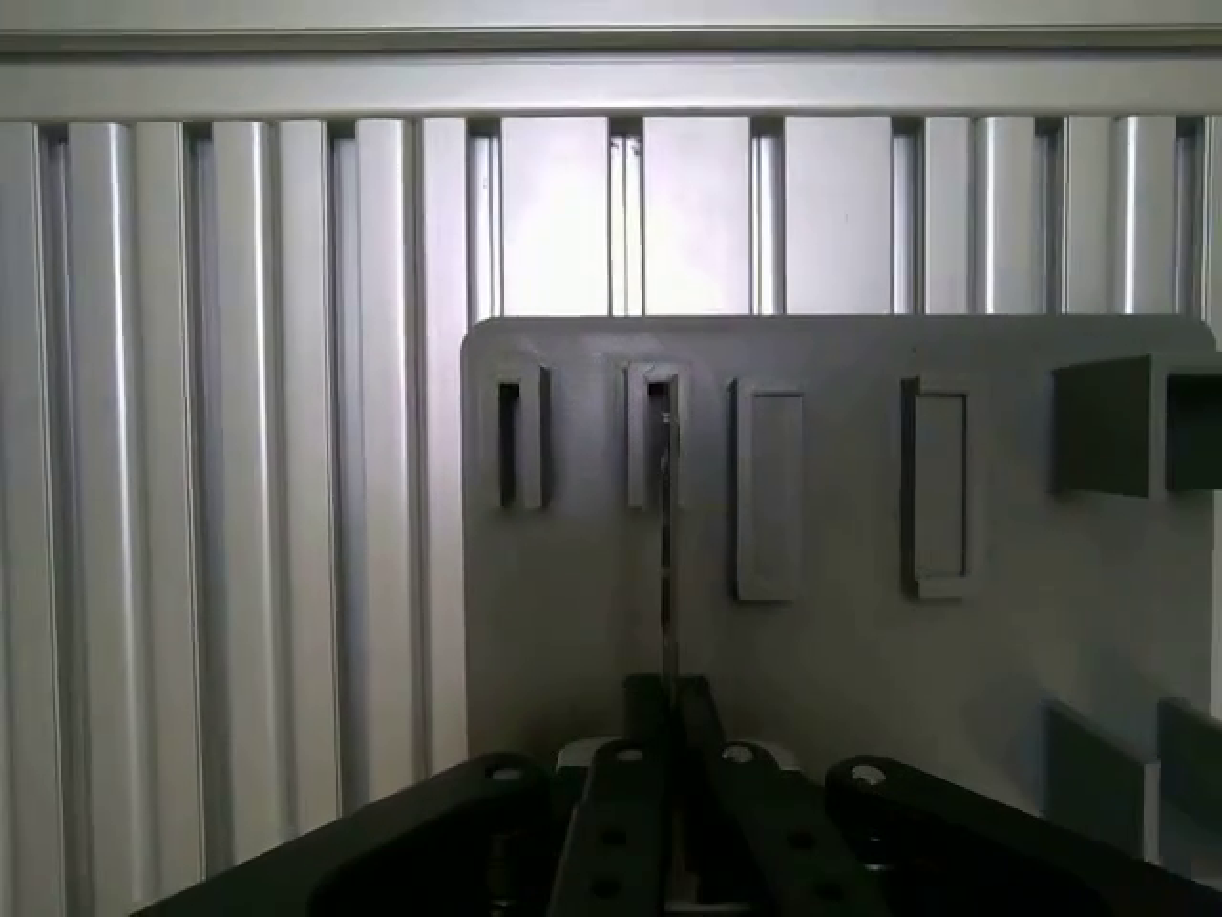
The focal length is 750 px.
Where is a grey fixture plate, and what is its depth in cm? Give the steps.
Location: (1075, 600)
Edges: (466, 562), (1209, 562)
Apparent size = 1209 - 466 = 743 px
Real size ~ 20.5 cm
Depth = focal length * real size / apparent size = 750 * 20.5 / 743 = 20.7 cm
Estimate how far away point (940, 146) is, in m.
0.210
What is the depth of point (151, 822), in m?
0.212
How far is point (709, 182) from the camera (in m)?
0.210
